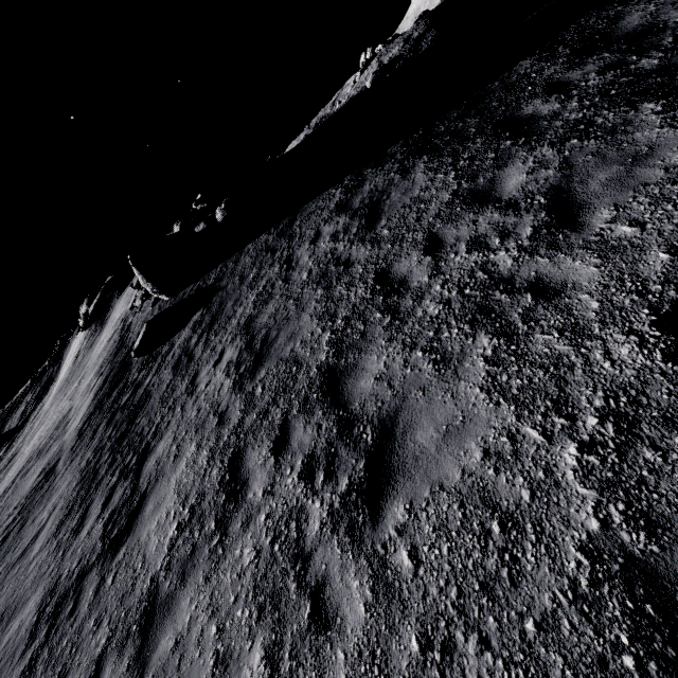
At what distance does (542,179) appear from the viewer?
5.09 meters

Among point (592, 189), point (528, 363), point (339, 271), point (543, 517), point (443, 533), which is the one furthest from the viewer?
point (339, 271)

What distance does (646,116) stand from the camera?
4.55m

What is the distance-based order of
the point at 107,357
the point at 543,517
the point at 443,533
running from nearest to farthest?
1. the point at 543,517
2. the point at 443,533
3. the point at 107,357

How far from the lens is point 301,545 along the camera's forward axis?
3.89 meters

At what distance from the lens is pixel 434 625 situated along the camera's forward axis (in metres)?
2.64

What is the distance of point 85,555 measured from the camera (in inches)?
279

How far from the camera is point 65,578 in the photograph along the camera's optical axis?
701 centimetres

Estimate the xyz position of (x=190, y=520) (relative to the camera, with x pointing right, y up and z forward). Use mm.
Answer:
(-2389, -2916, 5441)

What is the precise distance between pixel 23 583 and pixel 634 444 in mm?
12500

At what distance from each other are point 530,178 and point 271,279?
257 inches

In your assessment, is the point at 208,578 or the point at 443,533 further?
the point at 208,578

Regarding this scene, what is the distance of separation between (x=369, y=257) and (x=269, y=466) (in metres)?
4.34

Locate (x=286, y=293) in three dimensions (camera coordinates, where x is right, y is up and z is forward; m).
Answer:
(-1.30, 1.11, 8.38)

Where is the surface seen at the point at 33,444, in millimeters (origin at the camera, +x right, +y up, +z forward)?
(-15834, -5461, 17562)

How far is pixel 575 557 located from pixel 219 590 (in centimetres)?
401

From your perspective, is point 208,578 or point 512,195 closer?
point 208,578

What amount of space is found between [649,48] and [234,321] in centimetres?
984

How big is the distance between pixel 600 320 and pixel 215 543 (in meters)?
5.49

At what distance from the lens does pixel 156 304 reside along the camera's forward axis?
612 inches

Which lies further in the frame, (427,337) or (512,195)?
(512,195)

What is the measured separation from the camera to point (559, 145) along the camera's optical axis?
17.4ft

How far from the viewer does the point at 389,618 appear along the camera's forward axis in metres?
2.87
